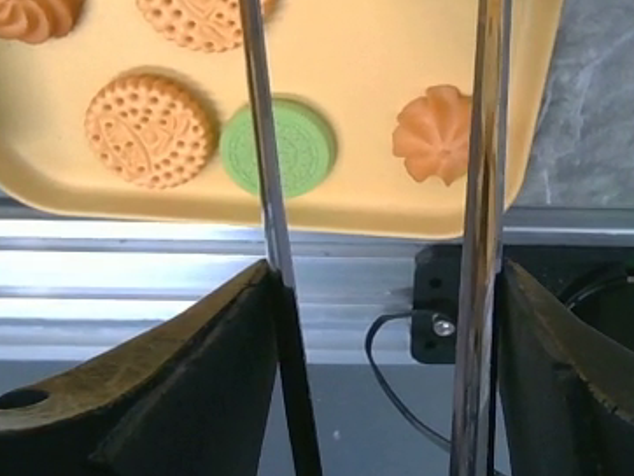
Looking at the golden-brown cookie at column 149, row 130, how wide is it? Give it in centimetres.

Around 4.8 centimetres

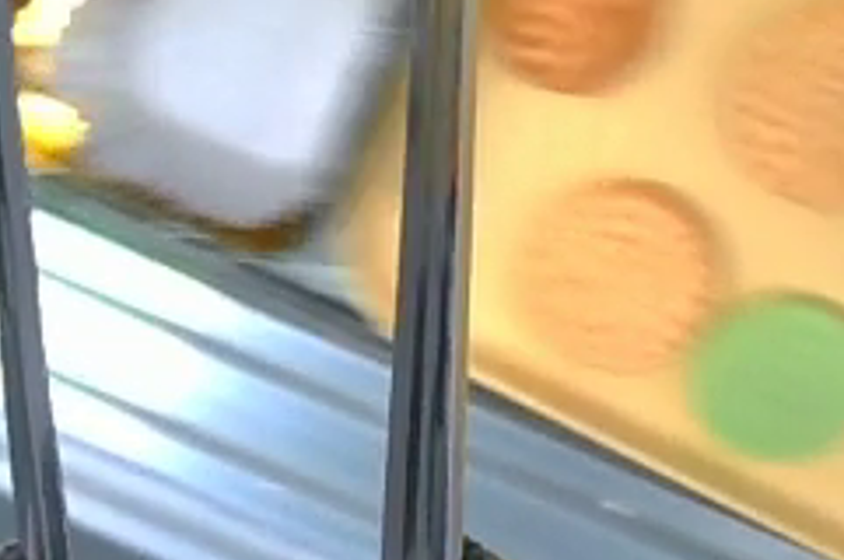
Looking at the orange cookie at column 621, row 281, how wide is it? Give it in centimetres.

Around 5.0 centimetres

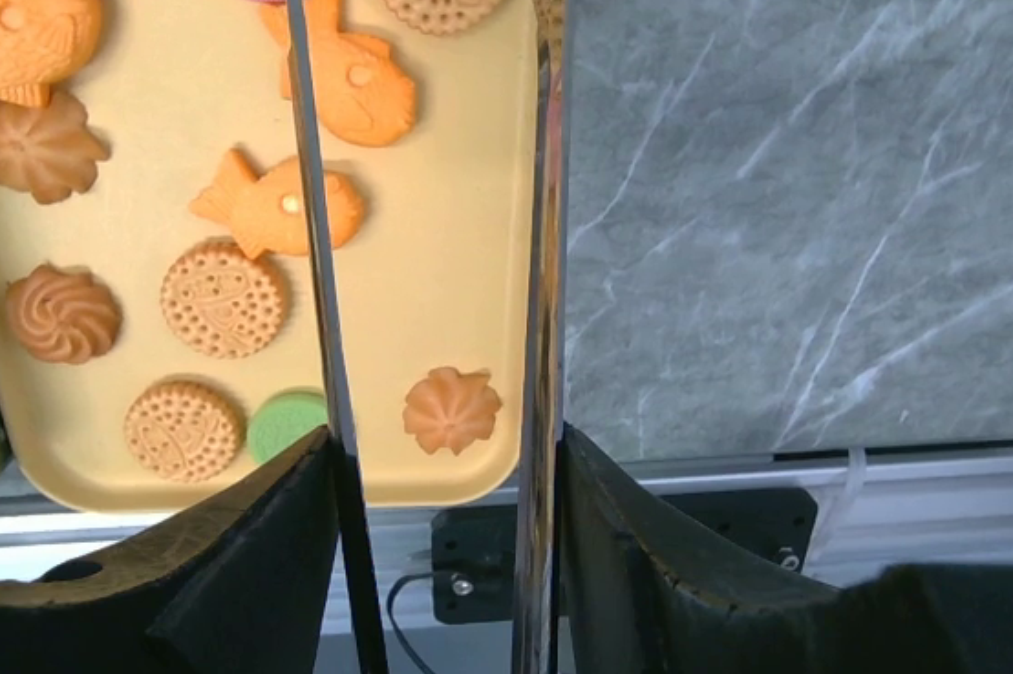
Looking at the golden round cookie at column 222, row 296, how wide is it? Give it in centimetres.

Around 4.8 centimetres

